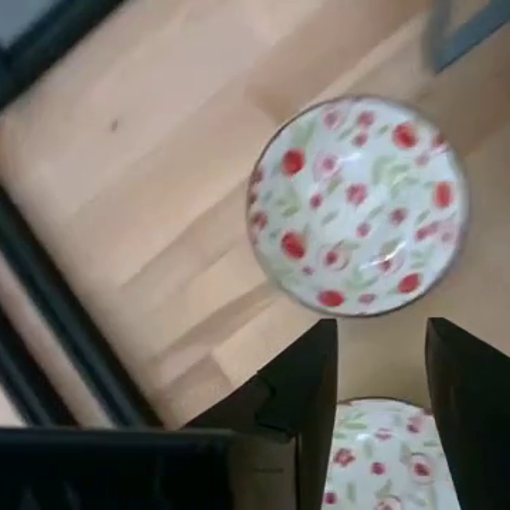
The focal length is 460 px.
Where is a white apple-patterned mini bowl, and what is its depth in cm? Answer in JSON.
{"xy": [357, 200], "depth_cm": 27.4}
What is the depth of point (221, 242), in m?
0.318
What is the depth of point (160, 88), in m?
0.324
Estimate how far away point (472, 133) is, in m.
0.298
